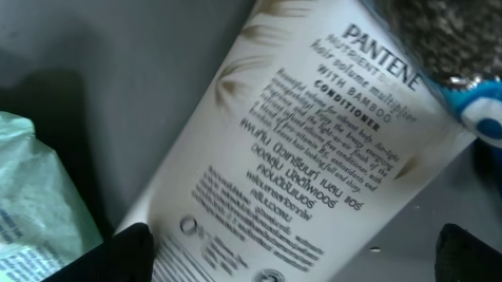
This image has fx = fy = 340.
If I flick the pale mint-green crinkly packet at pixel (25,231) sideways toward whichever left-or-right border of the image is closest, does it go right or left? left
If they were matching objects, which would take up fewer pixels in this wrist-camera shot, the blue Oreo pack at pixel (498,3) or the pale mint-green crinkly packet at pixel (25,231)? the pale mint-green crinkly packet
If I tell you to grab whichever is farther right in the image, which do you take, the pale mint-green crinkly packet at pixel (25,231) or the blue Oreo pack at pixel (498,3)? the blue Oreo pack
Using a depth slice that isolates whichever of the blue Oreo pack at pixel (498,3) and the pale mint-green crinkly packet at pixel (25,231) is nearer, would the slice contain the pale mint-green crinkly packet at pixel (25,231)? no
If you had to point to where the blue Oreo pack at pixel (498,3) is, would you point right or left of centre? right
